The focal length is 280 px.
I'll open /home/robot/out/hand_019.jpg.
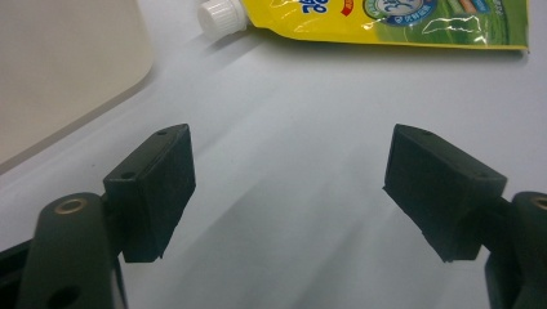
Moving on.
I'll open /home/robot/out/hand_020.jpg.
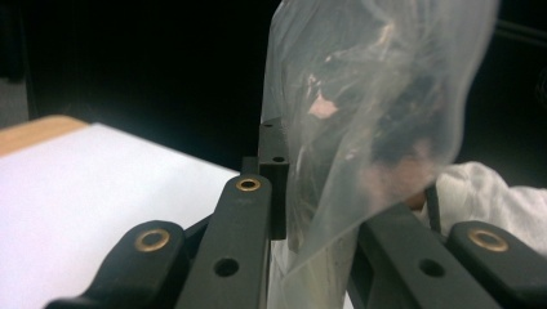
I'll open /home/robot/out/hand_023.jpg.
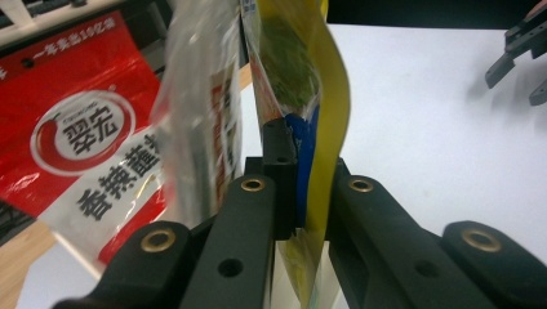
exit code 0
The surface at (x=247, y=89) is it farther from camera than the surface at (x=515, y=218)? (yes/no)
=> Yes
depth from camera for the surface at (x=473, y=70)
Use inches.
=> Looks like 17.4 inches.
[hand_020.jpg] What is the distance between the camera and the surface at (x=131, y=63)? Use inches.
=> Around 42.4 inches.
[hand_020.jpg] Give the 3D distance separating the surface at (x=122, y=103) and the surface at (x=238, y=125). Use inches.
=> Straight line: 21.7 inches.
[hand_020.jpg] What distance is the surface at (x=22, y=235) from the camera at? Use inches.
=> I'd say 10.5 inches.
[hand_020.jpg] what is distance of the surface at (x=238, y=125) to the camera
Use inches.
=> Somewhere near 38.2 inches.
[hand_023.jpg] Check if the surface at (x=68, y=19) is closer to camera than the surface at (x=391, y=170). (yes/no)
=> No
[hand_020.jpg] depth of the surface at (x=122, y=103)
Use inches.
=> 45.5 inches or so.
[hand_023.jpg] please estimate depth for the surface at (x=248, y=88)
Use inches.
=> The camera is 20.8 inches from the surface at (x=248, y=88).
